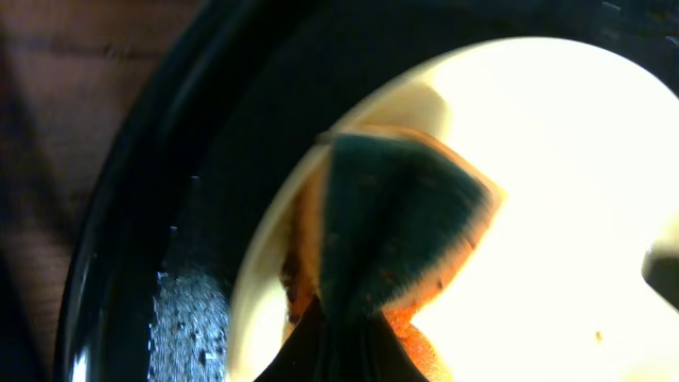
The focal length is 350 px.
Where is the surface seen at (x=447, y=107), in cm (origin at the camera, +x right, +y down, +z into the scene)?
(3.3, -2.7, 11.0)

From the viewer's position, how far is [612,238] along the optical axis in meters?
0.143

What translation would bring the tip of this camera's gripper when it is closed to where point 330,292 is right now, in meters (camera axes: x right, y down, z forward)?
(-0.002, -0.010, -0.013)

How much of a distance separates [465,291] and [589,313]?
2.59 inches

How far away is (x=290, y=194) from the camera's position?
3.78 inches

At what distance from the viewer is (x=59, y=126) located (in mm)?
87

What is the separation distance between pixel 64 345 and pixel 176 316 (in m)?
0.030

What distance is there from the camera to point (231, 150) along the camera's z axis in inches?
3.70

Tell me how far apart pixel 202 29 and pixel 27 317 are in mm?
92

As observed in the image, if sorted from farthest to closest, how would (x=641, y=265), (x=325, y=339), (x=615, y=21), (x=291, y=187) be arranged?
1. (x=641, y=265)
2. (x=615, y=21)
3. (x=291, y=187)
4. (x=325, y=339)

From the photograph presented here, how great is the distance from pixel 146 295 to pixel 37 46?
0.068 meters

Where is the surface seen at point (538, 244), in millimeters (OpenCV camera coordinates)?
(76, 21, 134)

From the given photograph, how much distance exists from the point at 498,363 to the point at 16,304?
0.536ft

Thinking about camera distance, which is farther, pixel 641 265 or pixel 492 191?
pixel 641 265

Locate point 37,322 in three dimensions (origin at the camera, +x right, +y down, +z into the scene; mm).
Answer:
(-85, 36, 95)

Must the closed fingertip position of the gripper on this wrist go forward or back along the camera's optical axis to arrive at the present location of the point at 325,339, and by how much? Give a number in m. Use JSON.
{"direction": "back", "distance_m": 0.024}

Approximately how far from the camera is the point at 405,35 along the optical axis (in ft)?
0.326

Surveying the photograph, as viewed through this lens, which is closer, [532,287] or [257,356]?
[257,356]

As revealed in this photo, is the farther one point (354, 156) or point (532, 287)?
point (532, 287)

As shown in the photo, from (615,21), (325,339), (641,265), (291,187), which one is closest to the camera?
(325,339)

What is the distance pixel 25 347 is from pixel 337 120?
0.353 feet

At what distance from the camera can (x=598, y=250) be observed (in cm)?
14.2

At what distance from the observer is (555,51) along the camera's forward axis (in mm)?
114

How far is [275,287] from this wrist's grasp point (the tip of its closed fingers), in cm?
2.1

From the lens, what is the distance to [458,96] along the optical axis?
4.32 inches

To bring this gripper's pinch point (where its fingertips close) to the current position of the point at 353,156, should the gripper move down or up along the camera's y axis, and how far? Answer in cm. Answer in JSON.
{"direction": "up", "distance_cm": 4.3}

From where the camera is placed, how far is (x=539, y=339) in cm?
14.3
